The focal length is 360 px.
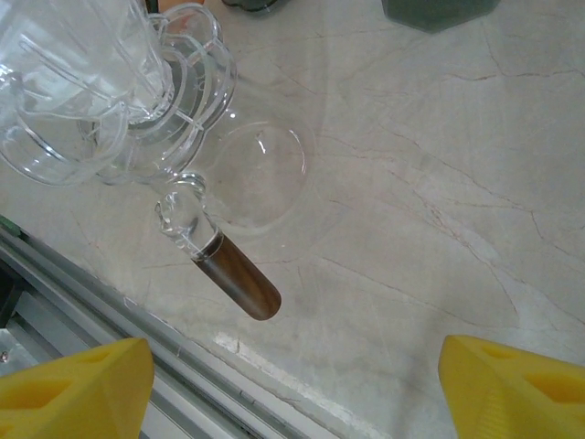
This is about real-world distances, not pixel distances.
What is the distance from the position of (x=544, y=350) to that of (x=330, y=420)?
4.76 inches

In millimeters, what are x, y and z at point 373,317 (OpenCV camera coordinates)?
(51, 58, 216)

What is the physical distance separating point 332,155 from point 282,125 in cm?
5.0

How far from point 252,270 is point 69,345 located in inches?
9.06

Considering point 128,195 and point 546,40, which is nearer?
point 546,40

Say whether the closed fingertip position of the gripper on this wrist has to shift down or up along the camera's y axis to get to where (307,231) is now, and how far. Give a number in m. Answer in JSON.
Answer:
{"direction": "up", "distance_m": 0.028}

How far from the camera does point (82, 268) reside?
1.079ft

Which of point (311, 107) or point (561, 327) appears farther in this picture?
point (311, 107)

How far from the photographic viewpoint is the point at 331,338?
223 mm

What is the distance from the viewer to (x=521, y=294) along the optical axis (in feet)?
0.616

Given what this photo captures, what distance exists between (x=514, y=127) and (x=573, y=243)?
0.073m

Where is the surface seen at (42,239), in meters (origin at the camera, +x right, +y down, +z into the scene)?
(-0.252, 0.019, 0.364)

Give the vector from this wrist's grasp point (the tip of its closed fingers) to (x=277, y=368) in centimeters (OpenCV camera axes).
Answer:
(-0.8, 6.0, 13.9)

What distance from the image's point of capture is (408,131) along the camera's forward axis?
0.769 ft

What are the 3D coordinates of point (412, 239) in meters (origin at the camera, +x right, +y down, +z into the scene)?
(0.075, 0.011, 0.217)

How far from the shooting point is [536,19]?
0.218 m

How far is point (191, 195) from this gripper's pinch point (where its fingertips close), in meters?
0.094

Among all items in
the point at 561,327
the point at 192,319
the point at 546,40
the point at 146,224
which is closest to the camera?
the point at 561,327

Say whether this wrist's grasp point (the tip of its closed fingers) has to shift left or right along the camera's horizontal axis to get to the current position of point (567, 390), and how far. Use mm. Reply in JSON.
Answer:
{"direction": "right", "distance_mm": 53}

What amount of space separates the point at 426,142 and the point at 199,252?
0.515 feet

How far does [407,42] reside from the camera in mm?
250

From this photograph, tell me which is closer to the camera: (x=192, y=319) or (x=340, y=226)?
(x=340, y=226)

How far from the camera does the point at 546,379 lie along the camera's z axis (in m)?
0.070

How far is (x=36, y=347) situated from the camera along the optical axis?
0.330 metres

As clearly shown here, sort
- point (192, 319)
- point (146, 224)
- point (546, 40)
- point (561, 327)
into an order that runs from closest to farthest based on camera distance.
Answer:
point (561, 327) → point (546, 40) → point (192, 319) → point (146, 224)

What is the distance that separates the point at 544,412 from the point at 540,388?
0.016 m

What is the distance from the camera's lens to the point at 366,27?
26.6 cm
